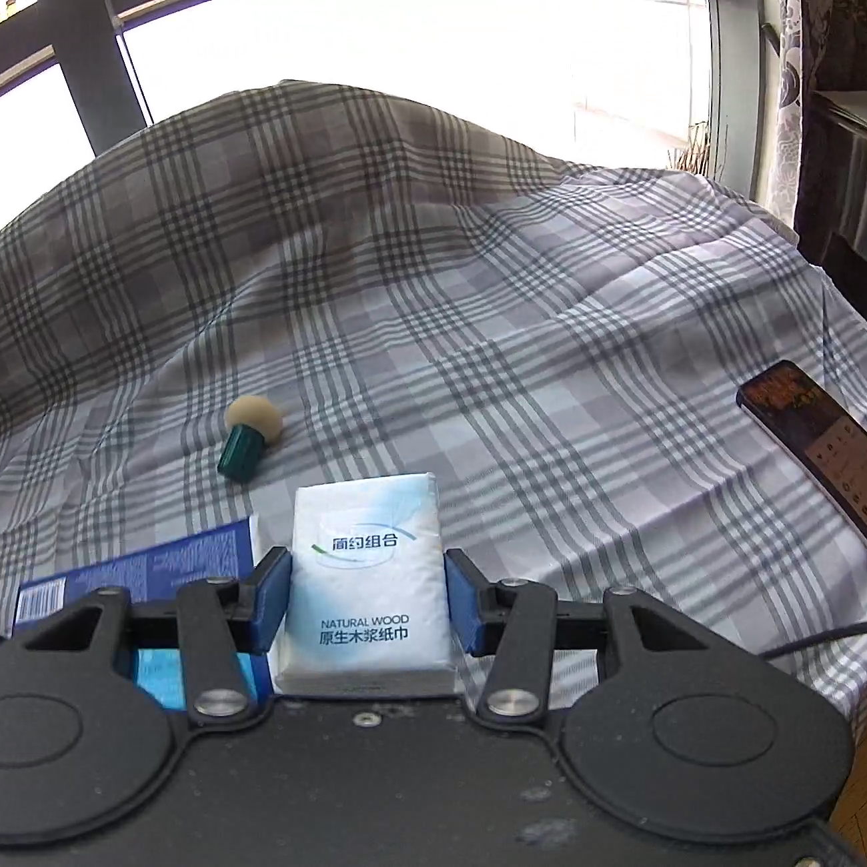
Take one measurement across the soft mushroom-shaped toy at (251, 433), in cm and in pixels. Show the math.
True size ≈ 5.8 cm
Opposite edges: (244, 482), (257, 396)
Size in the image = √((257 − 244)² + (482 − 396)²) = 87 px
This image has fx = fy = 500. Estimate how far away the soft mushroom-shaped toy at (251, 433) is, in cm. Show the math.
Depth = focal length × true size / size in the image = 500 × 5.8 / 87 = 33.3 cm
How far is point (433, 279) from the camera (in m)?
0.456
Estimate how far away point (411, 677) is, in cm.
11.2
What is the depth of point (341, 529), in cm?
14.4
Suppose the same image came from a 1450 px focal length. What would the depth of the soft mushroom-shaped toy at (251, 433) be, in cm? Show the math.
Depth = focal length × true size / size in the image = 1450 × 5.8 / 87 = 96.7 cm
